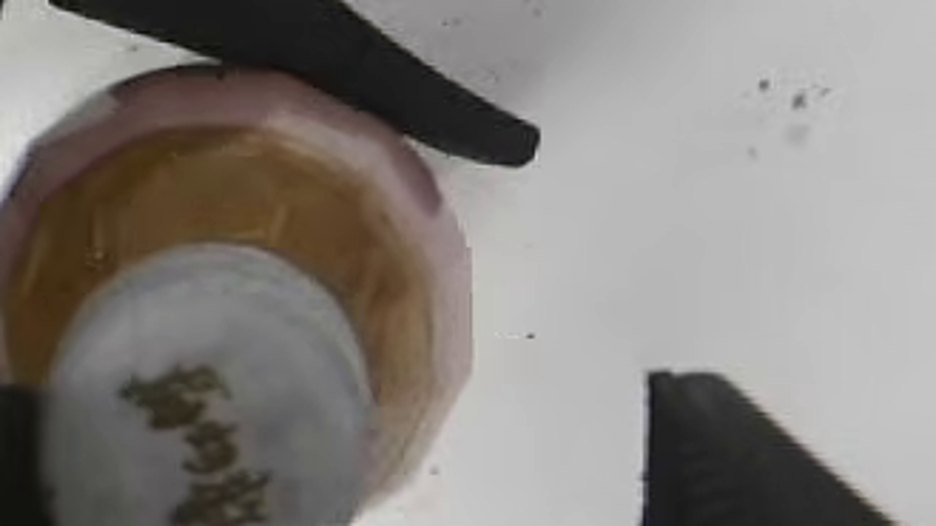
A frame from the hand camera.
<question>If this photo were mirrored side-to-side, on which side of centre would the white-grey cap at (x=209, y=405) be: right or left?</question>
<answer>right</answer>
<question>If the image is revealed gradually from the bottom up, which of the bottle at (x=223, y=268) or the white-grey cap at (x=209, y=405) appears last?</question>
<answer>the bottle</answer>
